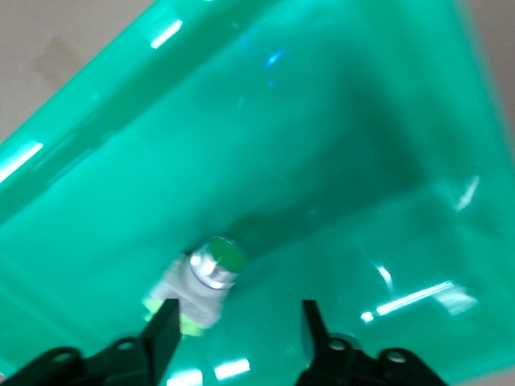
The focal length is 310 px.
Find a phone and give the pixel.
There isn't a phone in this view.
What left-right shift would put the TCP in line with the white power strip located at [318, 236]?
I don't see a white power strip.
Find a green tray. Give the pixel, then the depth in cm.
[339, 121], 15.8 centimetres
